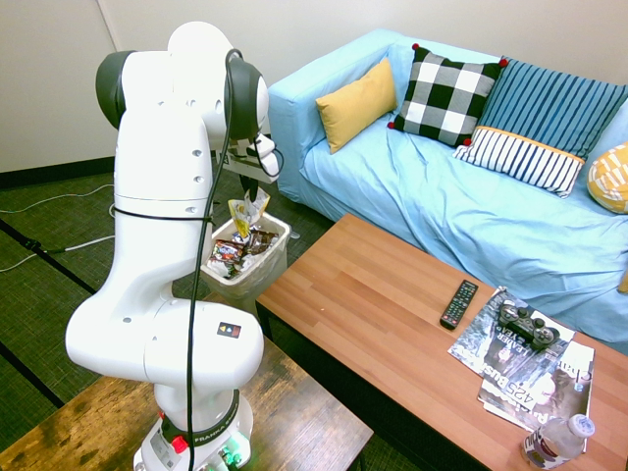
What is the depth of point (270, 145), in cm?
100.5
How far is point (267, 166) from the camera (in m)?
1.001
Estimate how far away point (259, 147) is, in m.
0.990
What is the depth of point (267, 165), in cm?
100.1
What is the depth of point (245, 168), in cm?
105.4
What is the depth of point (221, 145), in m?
0.887
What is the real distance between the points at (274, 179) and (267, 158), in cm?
6.0
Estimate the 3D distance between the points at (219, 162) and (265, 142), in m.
0.179
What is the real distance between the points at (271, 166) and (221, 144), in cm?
16.6
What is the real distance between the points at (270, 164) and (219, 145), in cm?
16.2
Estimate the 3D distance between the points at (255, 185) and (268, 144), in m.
0.149
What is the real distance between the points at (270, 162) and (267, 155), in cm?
2.0
